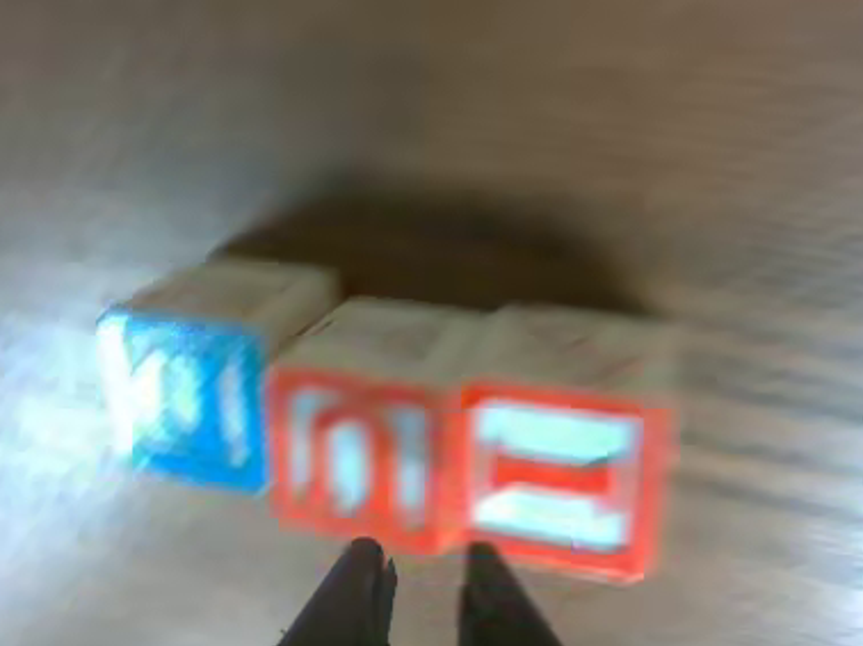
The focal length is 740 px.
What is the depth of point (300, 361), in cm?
11.5
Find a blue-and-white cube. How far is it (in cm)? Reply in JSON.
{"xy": [192, 338], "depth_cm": 11.7}
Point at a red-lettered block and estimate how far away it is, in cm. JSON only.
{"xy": [366, 377], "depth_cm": 11.0}
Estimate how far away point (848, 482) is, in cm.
12.4
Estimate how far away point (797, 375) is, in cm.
12.0
